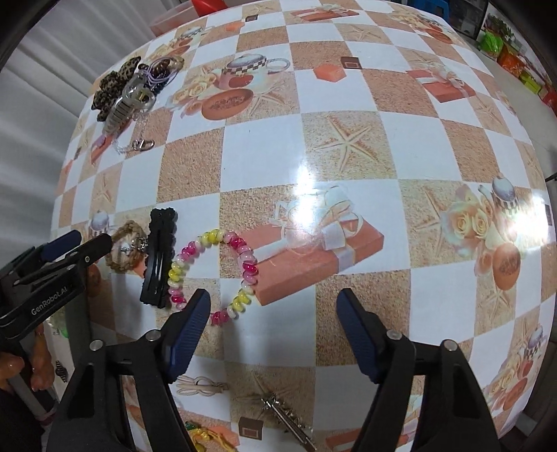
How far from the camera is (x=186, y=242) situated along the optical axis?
158 mm

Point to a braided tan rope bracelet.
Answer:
(127, 249)

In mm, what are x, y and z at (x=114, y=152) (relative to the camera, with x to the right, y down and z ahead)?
(-202, -109, 203)

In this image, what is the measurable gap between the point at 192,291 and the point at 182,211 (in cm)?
6.5

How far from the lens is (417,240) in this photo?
123 millimetres

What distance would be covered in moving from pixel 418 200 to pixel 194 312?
6.22 inches

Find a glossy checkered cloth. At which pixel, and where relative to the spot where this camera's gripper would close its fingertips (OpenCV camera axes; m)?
(348, 104), offset (0.063, -0.149, 0.018)

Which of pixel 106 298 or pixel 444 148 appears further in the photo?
pixel 106 298

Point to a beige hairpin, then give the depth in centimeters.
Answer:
(200, 384), 13.8 centimeters

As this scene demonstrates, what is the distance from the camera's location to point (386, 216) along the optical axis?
130 mm

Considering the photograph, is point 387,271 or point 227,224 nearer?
point 387,271

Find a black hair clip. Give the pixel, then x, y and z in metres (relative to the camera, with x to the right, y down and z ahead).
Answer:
[158,257], at (-0.091, 0.016, 0.154)

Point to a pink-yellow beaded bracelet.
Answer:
(212, 271)

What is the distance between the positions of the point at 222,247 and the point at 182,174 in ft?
0.25

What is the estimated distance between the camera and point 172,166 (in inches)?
6.81

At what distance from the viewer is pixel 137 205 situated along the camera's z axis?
0.579 feet

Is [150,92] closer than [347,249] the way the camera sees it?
No

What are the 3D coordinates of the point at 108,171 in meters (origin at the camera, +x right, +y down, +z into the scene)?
(-0.206, -0.083, 0.200)

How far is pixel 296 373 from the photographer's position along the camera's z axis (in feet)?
0.41

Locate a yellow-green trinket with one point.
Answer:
[200, 432]

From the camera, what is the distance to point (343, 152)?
14.3 cm

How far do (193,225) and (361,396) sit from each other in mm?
183

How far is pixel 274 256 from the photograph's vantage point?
0.14m
